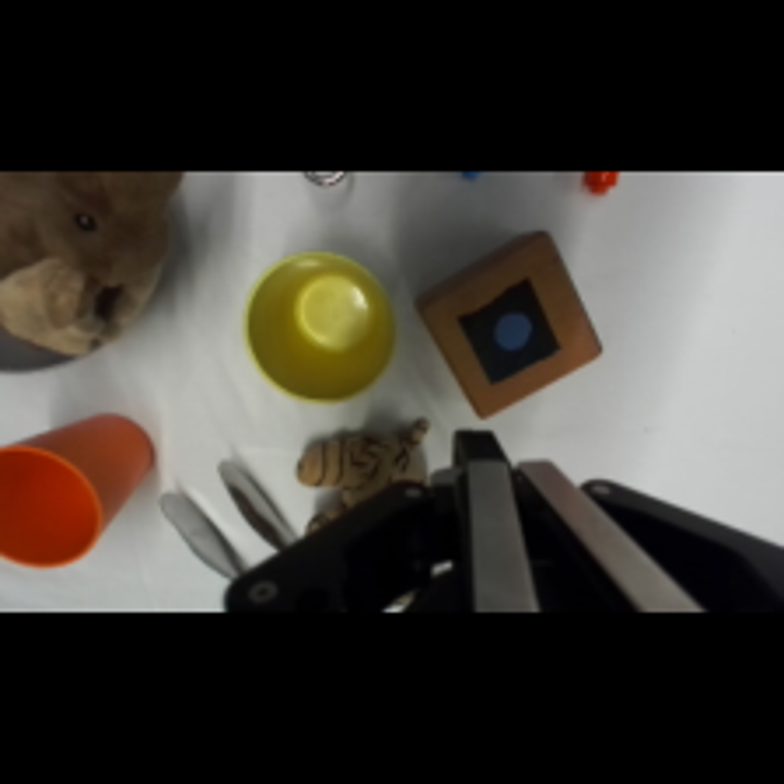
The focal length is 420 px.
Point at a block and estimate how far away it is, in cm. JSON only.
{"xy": [516, 323], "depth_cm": 26.7}
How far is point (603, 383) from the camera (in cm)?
31.7
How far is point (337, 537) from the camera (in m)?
0.094
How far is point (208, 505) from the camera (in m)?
0.342
